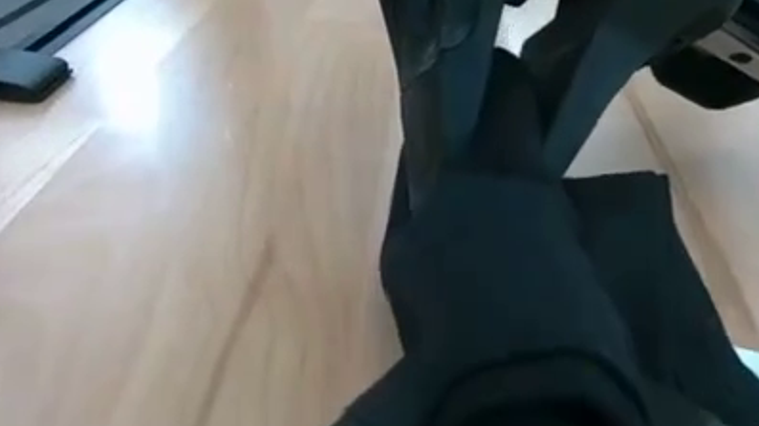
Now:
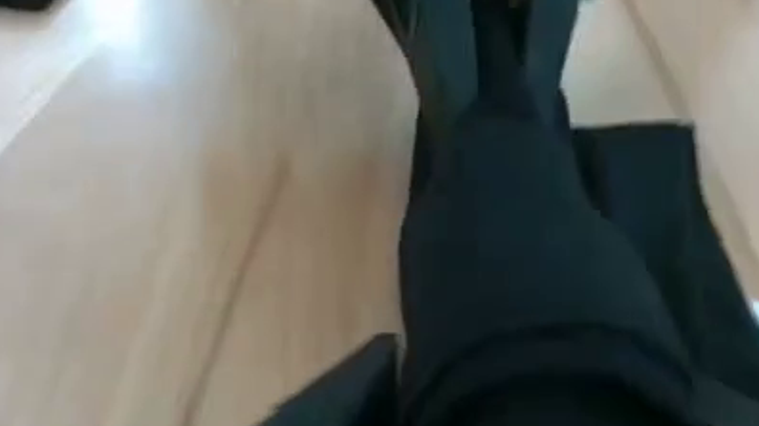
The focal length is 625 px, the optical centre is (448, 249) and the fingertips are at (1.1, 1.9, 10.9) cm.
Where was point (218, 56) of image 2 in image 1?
[210, 141]
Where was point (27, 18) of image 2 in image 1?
[25, 109]
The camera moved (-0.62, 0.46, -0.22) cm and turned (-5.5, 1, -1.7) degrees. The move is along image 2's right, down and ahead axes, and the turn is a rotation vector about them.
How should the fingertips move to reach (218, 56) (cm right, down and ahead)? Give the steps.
In image 1: (210, 141)
Lens distortion: small
With the camera's turn undone = (210, 141) rotated by (5.5, -1, 1.7) degrees = (196, 70)
Shift in x = 196 - 218 = -22 px
Pixels from centre = 196 - 448 = -252 px
Depth = (focal length * move right - pixels from centre * move ahead) / shift = (625 * (-0.62) - (-252) * (-0.22)) / (-22) = (-387.5 - 55.44) / (-22) = -442.94 / (-22) = 20.1 cm
Right of the camera = (x - centre x) * depth / focal length = (218 - 448) * 20.1 / 625 = -7.4 cm
Down from the camera = (y - centre y) * depth / focal length = (56 - 249) * 20.1 / 625 = -6.2 cm
Offset = (right, down, depth) - fingertips = (-7.4, -6.2, 20.1) - (1.1, 1.9, 10.9) = (-8.5, -8.1, 9.2) cm
Between the fingers? no
